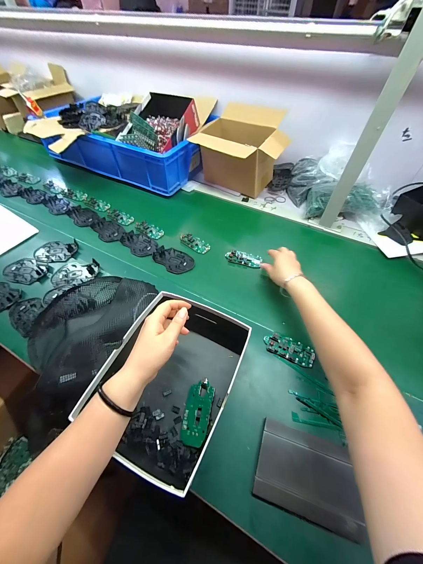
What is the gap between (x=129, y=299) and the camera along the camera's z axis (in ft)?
1.553

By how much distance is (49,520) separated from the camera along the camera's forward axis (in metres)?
0.228

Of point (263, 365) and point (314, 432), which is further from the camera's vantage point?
point (263, 365)

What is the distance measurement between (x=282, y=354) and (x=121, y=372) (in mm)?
298

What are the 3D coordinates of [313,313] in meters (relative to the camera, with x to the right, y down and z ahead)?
(0.176, 0.053, 0.384)

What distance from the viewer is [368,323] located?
60.1cm

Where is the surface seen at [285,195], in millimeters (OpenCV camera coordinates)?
(266, -308, 801)

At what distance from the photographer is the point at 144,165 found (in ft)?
2.403

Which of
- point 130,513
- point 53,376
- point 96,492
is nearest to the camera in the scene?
point 53,376

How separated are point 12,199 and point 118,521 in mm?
975

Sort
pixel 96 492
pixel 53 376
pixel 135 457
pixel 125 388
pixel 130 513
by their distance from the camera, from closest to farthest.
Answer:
1. pixel 125 388
2. pixel 135 457
3. pixel 53 376
4. pixel 130 513
5. pixel 96 492

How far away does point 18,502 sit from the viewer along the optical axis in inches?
8.83

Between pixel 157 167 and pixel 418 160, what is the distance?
0.811 metres

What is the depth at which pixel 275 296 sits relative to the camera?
579 mm

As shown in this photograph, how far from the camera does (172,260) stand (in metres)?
0.610

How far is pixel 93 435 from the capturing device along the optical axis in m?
0.258

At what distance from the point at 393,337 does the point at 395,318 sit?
0.151 ft

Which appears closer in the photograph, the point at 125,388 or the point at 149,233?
the point at 125,388

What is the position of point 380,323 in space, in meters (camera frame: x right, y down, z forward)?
(0.433, 0.106, 0.574)

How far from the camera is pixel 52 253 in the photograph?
0.614 meters

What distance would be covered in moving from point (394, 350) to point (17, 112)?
5.671 feet

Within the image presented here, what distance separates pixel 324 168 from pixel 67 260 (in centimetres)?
84.5

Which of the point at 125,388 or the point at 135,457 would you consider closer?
the point at 125,388
